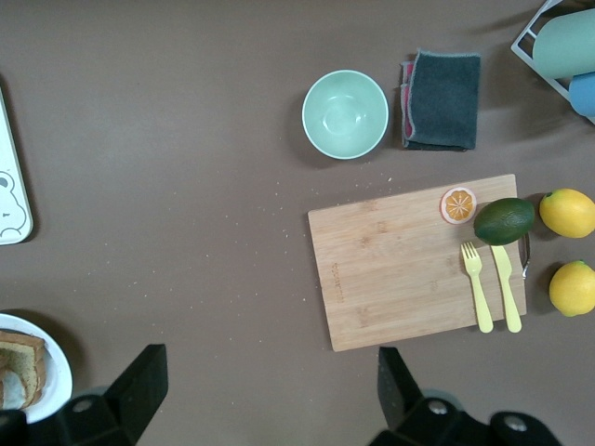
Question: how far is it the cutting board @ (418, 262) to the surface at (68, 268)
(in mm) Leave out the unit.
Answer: 563

